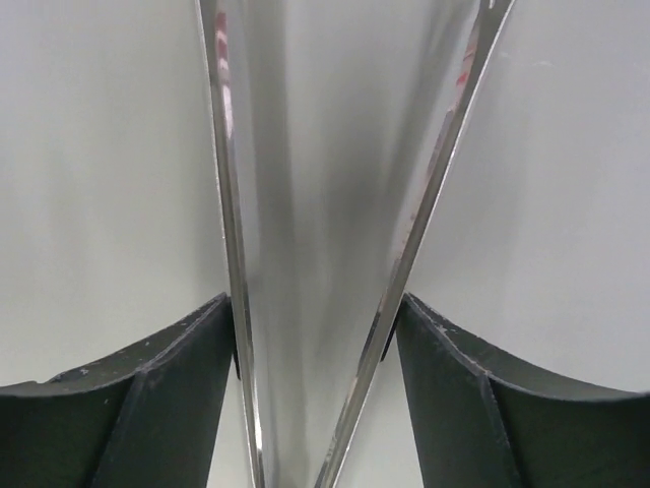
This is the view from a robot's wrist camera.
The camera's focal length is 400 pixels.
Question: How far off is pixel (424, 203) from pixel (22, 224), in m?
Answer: 0.151

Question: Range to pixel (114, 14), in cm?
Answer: 13.2

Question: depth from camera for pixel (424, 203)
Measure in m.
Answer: 0.147

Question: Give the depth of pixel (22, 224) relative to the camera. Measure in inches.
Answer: 5.9

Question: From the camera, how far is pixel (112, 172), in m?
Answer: 0.144

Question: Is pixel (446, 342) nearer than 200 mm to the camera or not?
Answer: Yes.

